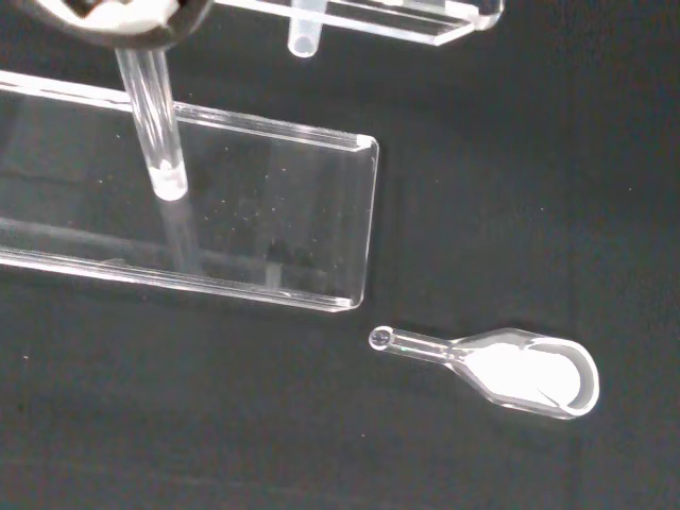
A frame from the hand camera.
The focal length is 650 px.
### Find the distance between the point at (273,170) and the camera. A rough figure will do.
About 13 in from the camera.

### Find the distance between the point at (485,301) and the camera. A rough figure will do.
About 13 in from the camera.

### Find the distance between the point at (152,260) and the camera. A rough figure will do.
About 12 in from the camera.

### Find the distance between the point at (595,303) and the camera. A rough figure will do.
About 13 in from the camera.

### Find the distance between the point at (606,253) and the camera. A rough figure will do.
About 14 in from the camera.

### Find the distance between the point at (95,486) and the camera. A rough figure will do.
About 11 in from the camera.

